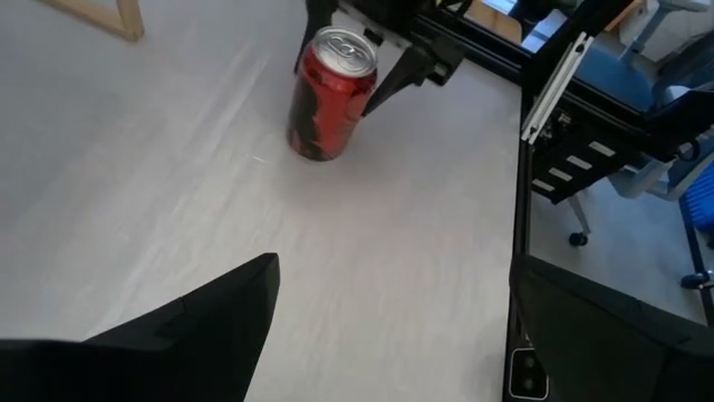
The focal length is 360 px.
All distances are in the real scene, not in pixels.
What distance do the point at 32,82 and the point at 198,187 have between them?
0.175 m

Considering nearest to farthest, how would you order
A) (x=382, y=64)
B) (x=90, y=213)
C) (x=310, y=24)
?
(x=90, y=213) → (x=310, y=24) → (x=382, y=64)

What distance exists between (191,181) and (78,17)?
0.219 m

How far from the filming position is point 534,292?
93 millimetres

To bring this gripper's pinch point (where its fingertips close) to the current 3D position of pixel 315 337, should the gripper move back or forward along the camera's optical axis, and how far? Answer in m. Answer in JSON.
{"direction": "forward", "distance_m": 0.197}

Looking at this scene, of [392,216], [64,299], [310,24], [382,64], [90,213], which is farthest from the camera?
[382,64]

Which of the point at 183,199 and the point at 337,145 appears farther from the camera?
the point at 337,145

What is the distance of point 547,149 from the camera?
0.640m

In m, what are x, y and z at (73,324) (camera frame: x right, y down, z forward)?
(-0.207, 0.086, 0.257)

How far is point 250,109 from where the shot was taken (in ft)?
1.260

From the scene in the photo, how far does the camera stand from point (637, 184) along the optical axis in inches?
48.05

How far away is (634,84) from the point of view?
4.376 ft

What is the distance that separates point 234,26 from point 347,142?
0.207m

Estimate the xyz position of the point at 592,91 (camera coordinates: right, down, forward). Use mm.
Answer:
(385, -188, 592)

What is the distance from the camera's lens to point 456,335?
34.8cm

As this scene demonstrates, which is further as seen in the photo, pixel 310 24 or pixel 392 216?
pixel 392 216

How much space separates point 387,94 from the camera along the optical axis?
0.337 m

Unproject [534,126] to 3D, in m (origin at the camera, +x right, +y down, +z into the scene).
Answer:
(0.247, -0.110, 0.508)

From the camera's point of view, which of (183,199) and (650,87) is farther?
(650,87)

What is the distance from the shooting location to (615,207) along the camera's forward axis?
1895 mm

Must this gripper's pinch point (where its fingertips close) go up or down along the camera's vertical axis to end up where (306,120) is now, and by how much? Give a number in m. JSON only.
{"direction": "up", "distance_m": 0.097}

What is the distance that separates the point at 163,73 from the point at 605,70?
58.76 inches

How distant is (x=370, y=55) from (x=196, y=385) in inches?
11.69

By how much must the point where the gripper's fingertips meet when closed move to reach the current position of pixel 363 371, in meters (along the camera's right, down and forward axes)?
(-0.008, 0.123, 0.198)

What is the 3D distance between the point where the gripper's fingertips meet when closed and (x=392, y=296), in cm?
24.5

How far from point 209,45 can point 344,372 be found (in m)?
0.370

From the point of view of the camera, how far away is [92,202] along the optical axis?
295mm
